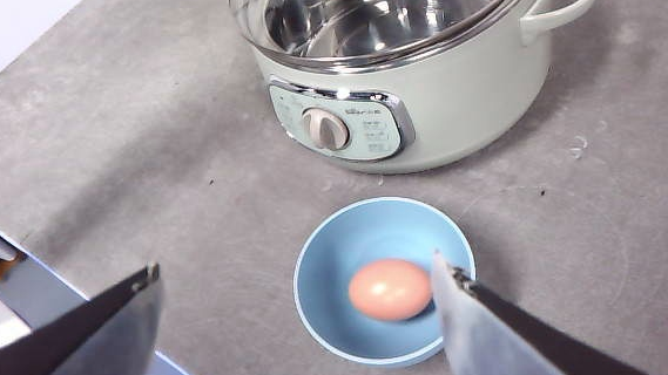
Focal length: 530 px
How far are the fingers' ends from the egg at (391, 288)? about 23.2 cm
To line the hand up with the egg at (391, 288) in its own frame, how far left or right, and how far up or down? 6.0 cm right, 12.6 cm down
